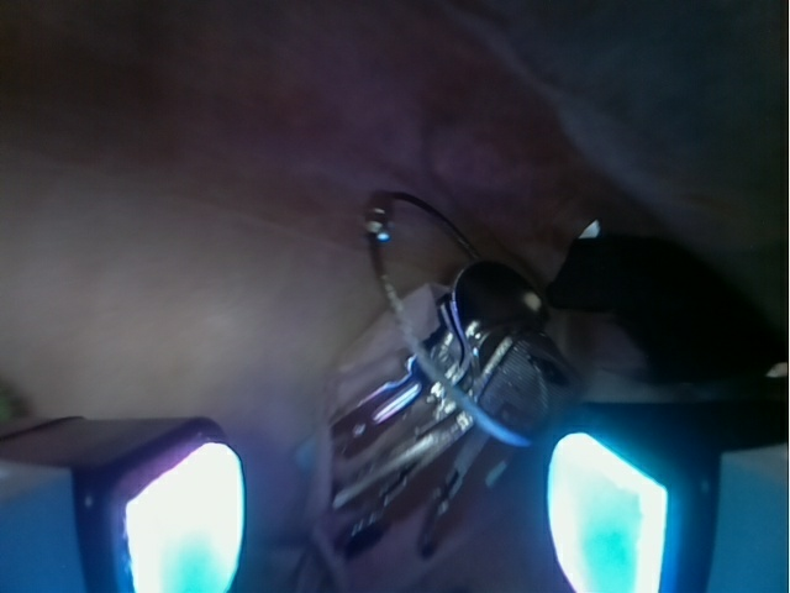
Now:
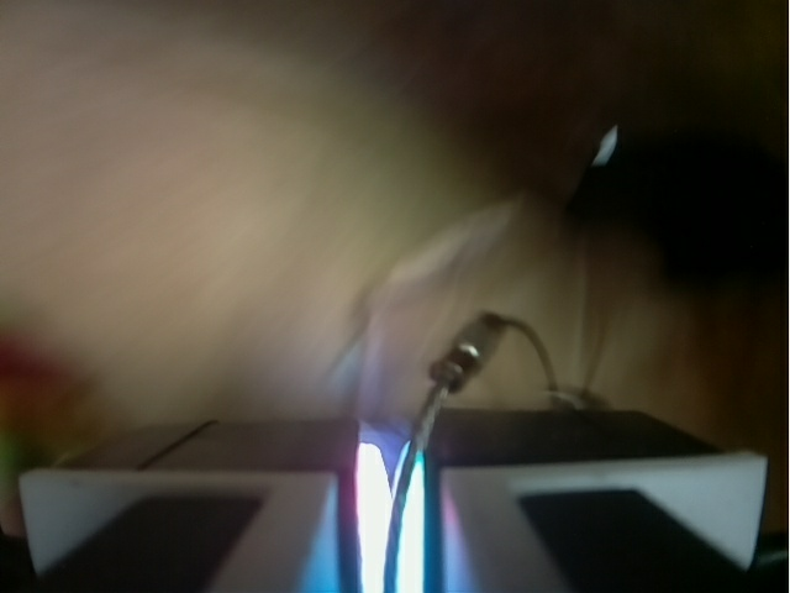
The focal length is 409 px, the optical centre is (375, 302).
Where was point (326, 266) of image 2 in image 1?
[284, 334]
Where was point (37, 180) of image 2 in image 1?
out of view
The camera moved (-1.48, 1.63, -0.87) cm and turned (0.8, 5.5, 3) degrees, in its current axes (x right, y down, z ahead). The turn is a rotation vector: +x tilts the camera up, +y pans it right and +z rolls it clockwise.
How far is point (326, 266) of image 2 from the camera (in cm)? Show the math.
Match in image 1: (284, 334)
Lens distortion: small
Corrected for the turn = (284, 334) rotated by (-0.8, -5.5, -3) degrees = (244, 347)
Disparity in x = 244 - 326 = -82 px
Pixels from centre = 244 - 375 = -131 px
Depth = (focal length × move right - pixels from centre × move ahead) / disparity = (409 × (-1.48) - (-131) × (-0.87)) / (-82) = (-605.32 - 113.97) / (-82) = -719.29 / (-82) = 8.8 cm
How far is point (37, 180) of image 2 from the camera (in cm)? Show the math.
Match in image 1: out of view, so can't triangulate
Depth by eye ≈ 6.7 cm
